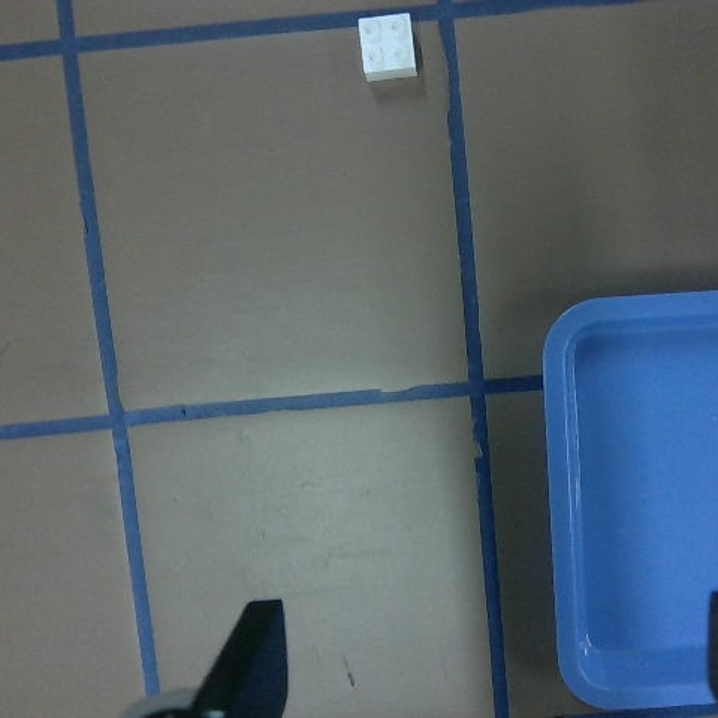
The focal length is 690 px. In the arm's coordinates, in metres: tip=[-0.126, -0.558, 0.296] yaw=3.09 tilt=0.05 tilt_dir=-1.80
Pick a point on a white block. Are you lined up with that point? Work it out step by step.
White block: pixel (385, 36)
Going straight down, the gripper lands at: (456, 418)
Error right in the image ~ -0.040 m
Error up in the image ~ 0.237 m
Image right, in the arm's axes = (cos(yaw), sin(yaw)) = (cos(3.09), sin(3.09)) = (-0.999, 0.052)
Image up, in the arm's axes = (-sin(yaw), cos(yaw)) = (-0.052, -0.999)
Move = error right * image right + error up * image up = -0.040 * (-0.999, 0.052) + 0.237 * (-0.052, -0.999) = (0.028, -0.239) m
Target = tip + move = (-0.126, -0.558) + (0.028, -0.239) = (-0.098, -0.797) m
Length of the move = sqrt(0.028**2 + (-0.239)**2) = 0.241 m
Lined up (within 0.02 m)? 0.241 >= 0.02, so no
